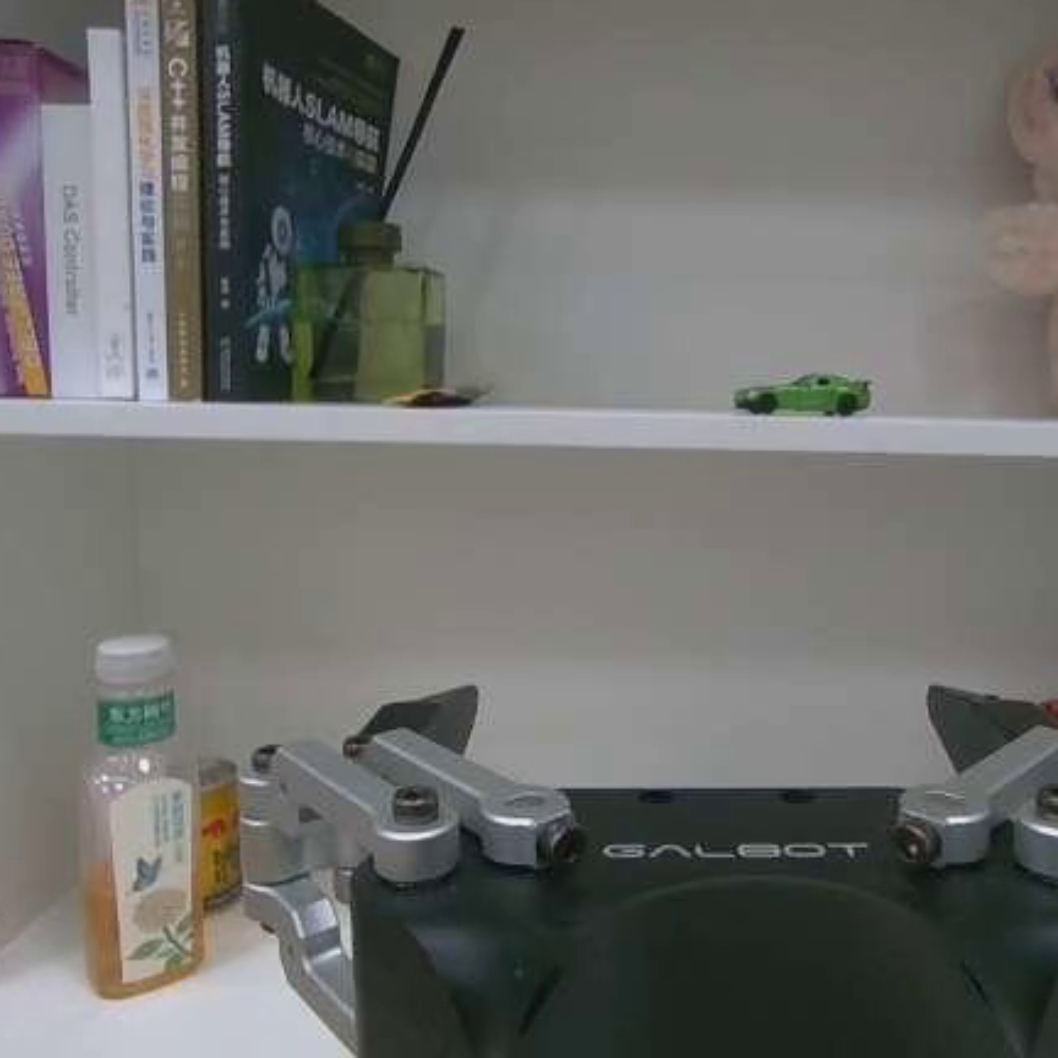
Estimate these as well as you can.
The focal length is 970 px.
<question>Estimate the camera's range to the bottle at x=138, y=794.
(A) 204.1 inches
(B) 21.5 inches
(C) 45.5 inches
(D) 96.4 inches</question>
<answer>(B)</answer>
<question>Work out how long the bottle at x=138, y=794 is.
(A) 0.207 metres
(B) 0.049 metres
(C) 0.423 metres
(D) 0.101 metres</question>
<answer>(A)</answer>
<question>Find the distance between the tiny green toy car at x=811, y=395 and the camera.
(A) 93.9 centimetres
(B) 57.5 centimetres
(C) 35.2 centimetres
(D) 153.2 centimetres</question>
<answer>(B)</answer>
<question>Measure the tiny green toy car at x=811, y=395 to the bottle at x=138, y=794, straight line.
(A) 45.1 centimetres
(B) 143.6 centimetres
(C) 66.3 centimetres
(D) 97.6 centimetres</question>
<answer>(A)</answer>
